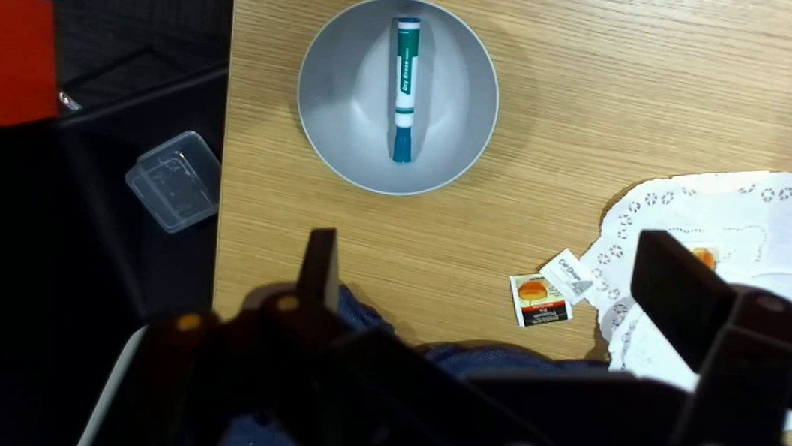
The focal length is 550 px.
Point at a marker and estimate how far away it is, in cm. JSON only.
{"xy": [408, 23], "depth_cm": 47.2}
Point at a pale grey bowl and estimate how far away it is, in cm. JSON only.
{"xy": [348, 70], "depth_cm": 51.6}
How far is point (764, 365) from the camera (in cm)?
8.9
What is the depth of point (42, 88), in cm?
135.7
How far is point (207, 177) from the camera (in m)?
0.85
